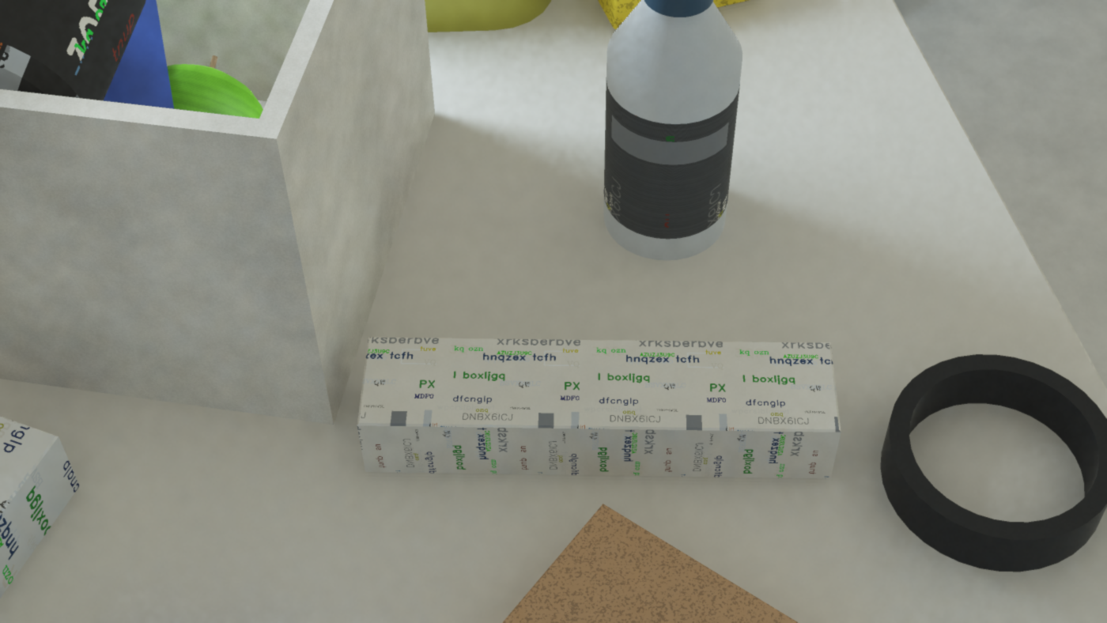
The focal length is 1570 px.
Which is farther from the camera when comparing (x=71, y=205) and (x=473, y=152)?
(x=473, y=152)

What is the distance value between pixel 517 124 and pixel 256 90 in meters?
0.135

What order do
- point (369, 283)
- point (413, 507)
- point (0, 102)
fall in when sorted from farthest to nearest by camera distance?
point (369, 283) > point (413, 507) > point (0, 102)

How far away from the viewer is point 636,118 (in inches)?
26.60

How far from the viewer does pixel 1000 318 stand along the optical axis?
2.341 feet

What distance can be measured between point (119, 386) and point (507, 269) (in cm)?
18.3

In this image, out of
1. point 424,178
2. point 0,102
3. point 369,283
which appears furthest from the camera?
point 424,178

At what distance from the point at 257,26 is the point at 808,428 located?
339mm

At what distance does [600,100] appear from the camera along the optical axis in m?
0.810

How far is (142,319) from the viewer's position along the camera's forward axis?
0.644m

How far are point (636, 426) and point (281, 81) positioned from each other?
196mm

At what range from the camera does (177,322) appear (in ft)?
2.105

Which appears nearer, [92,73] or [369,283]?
[92,73]

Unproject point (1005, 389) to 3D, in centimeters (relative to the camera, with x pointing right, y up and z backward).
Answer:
(19.4, -3.3, -67.3)

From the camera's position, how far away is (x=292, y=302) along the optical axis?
2.029 ft

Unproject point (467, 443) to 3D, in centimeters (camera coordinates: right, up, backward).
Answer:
(-3.5, -5.4, -64.4)

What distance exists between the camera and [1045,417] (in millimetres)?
672

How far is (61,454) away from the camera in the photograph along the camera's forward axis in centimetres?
63.8

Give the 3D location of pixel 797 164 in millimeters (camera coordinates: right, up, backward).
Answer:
(121, 73, -779)

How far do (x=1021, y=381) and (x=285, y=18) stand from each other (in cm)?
38.3

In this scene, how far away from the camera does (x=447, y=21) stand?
0.841 metres

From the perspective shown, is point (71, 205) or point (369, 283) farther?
point (369, 283)

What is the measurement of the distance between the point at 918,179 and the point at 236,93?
331 millimetres
